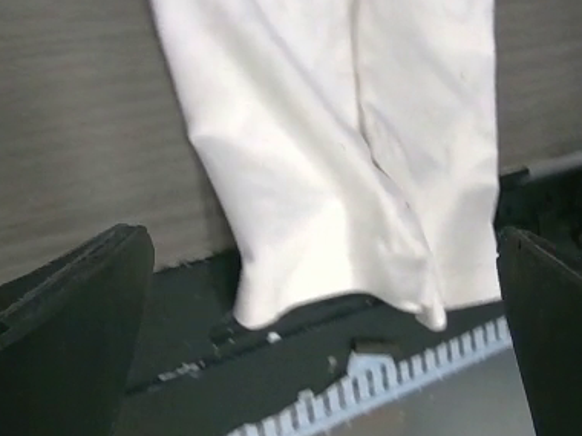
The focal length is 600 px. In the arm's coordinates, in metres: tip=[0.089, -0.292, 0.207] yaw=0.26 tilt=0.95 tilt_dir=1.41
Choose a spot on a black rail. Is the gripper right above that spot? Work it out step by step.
Black rail: pixel (305, 340)
Going straight down, the gripper lands at: (145, 195)
Offset right in the picture ≈ 0.092 m
Offset up in the picture ≈ -0.092 m
Picture right, in the arm's axes = (cos(yaw), sin(yaw)) = (cos(0.26), sin(0.26)) = (0.966, 0.257)
Picture up, in the arm's axes = (-sin(yaw), cos(yaw)) = (-0.257, 0.966)
Move = offset right × picture right + offset up × picture up = 0.092 × (0.966, 0.257) + (-0.092) × (-0.257, 0.966) = (0.113, -0.065) m
New position = tip + move = (0.089, -0.292) + (0.113, -0.065) = (0.202, -0.357) m
Distance to move = √(0.113² + (-0.065)²) = 0.130 m
Lined up (within 0.02 m)? 0.130 ≥ 0.02, so no
